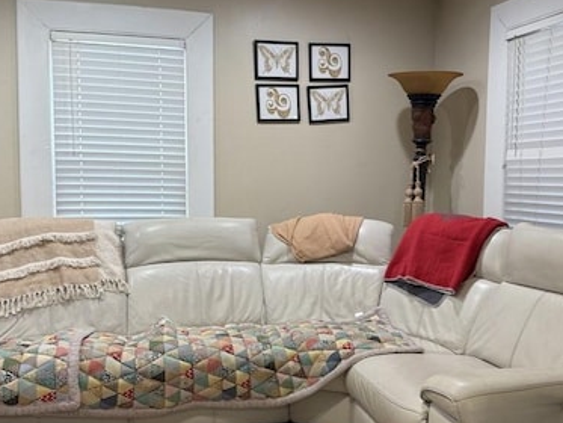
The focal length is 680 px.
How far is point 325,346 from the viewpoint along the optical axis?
3071mm

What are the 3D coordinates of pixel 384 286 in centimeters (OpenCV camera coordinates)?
(57, 41, 374)

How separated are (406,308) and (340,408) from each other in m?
0.70

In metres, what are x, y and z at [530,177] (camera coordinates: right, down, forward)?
(1.34, -0.18, 3.63)

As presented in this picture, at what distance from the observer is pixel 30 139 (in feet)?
12.6

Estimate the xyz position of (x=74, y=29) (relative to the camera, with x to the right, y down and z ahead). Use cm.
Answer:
(-114, -100, 388)

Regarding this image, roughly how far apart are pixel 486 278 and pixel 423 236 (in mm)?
454

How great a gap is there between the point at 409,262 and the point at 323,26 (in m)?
1.67

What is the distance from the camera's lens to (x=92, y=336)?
316 centimetres

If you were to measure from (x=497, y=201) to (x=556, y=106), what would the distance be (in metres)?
0.68

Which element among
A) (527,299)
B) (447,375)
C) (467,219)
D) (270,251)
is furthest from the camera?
(270,251)

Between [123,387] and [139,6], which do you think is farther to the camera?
[139,6]

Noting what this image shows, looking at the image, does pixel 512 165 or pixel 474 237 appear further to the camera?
pixel 512 165

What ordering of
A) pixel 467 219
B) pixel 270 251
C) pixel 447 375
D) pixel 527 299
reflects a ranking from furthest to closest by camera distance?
1. pixel 270 251
2. pixel 467 219
3. pixel 527 299
4. pixel 447 375

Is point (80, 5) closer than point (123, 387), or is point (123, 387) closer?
point (123, 387)

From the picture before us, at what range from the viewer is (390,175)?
4.50 metres

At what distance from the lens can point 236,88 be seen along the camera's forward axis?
418cm

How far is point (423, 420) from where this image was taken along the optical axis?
2.26 m

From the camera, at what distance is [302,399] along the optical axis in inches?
120

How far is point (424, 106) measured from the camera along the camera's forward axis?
411 cm

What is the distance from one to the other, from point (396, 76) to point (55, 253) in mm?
2162

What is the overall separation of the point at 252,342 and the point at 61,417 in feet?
2.88

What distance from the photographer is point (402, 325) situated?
11.4 feet
